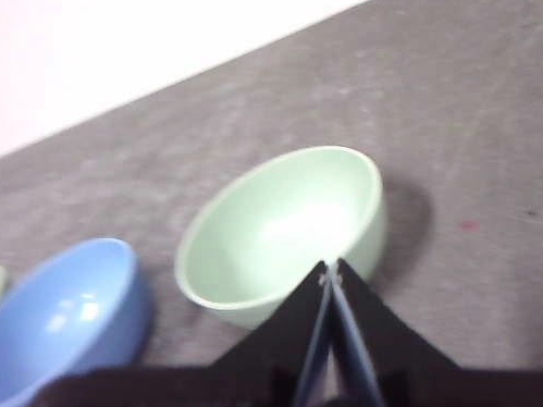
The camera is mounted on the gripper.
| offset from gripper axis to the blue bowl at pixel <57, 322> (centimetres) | left: 21; down: 17 |
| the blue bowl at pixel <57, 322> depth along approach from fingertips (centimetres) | 20 |
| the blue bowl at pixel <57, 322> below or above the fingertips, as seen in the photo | below |
